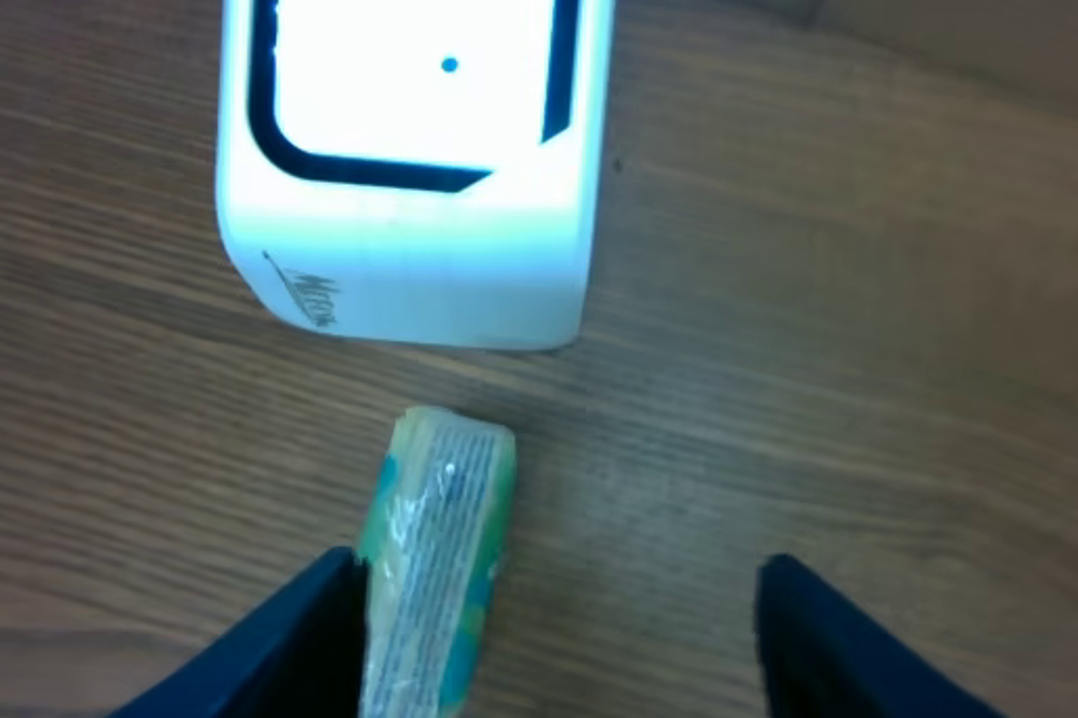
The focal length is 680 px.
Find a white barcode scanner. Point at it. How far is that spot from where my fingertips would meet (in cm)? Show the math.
Where the fingertips would meet: pixel (578, 587), depth ~ 9.5 cm
White barcode scanner: pixel (411, 97), depth ~ 15.2 cm
Forward = object depth - fingertip depth = 15.2 - 9.5 = 5.7 cm
Right of the fingertips ~ -3.8 cm
Down from the fingertips ~ -8.9 cm
Straight-line distance = sqrt(forward**2 + right**2 + down**2) = sqrt(5.7**2 + (-3.8)**2 + (-8.9)**2) = 11.2 cm
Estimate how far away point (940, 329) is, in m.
0.22
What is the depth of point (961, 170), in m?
0.23
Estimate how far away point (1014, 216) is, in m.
0.23
